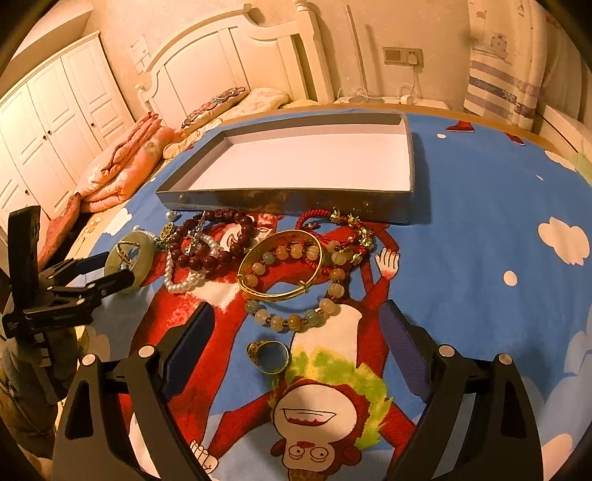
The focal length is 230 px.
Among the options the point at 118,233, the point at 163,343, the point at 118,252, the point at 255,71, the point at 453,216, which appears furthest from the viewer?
the point at 255,71

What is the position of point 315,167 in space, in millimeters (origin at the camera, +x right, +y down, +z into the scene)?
(20, -84, 240)

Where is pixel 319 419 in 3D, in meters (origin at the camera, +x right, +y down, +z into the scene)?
(0.011, 0.093, 0.095)

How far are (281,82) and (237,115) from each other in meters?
0.346

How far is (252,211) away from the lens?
215mm

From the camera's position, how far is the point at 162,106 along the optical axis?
51.86 inches

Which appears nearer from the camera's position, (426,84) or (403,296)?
(403,296)

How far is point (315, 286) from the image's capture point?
0.494ft

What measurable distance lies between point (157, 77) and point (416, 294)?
6.338 feet

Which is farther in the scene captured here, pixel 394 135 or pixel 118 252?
pixel 394 135

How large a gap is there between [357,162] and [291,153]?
91mm

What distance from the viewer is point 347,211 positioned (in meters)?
0.174

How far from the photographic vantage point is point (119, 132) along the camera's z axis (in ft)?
4.924

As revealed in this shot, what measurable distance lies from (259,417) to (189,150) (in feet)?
1.561

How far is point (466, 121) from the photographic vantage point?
0.876 ft

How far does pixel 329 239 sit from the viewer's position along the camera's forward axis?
169 millimetres

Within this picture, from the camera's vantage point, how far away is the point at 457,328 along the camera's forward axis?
0.104m

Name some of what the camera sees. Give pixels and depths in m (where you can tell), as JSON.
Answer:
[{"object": "gold bangle", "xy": [281, 293]}, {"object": "red cord bracelet", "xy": [313, 214]}, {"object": "white floor", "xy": [296, 163], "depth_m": 0.257}, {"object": "gold ring", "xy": [269, 357]}, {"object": "white wardrobe", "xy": [47, 129]}, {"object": "pale bead bracelet", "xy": [296, 318]}]
